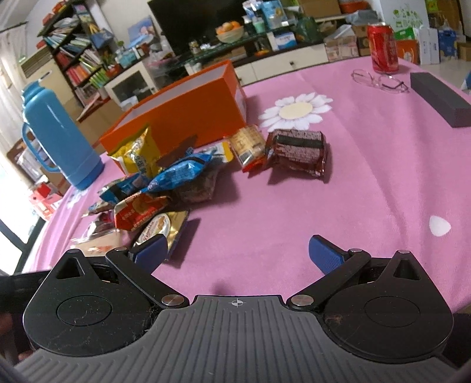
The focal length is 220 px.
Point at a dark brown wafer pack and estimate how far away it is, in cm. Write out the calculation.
Pixel: (293, 149)
Edge pixels: (265, 145), (326, 155)
Span in pixels = √((326 − 265)² + (155 − 145)²) = 62 px
Actual span ≈ 7.0 cm
Depth = focal length × actual span / span in pixels = 220 × 7.0 / 62 = 24.8 cm
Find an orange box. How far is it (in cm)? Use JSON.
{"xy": [205, 104], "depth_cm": 33.3}
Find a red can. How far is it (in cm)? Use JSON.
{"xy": [381, 39], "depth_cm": 30.2}
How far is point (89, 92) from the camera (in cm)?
185.9
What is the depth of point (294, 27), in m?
1.259
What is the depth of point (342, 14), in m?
1.191
